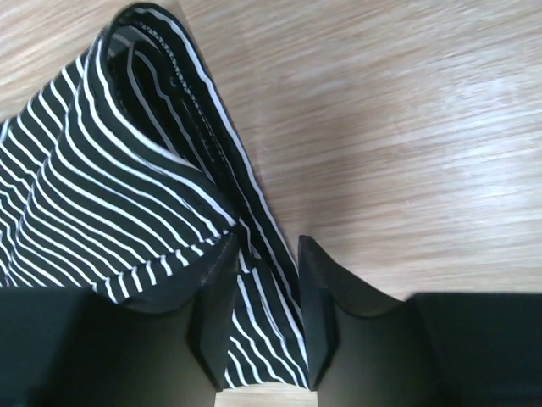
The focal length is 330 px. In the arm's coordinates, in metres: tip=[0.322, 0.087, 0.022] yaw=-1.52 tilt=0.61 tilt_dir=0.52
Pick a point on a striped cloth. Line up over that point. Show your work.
Striped cloth: at (127, 174)
Going straight down, the gripper lands at: (270, 237)
Offset right in the image ≈ -0.048 m
Offset up in the image ≈ 0.033 m
Image right, in the arm's axes = (cos(yaw), sin(yaw)) = (cos(-1.52), sin(-1.52)) = (0.051, -0.999)
Image up, in the arm's axes = (-sin(yaw), cos(yaw)) = (0.999, 0.051)
Move = offset right * image right + offset up * image up = -0.048 * (0.051, -0.999) + 0.033 * (0.999, 0.051) = (0.031, 0.050) m
Goal = tip + move = (0.322, 0.087) + (0.031, 0.050) = (0.353, 0.137) m
Distance to move = sqrt(0.031^2 + 0.050^2) = 0.059 m
Lined up to begin with (within 0.02 m)? 0.059 >= 0.02, so no
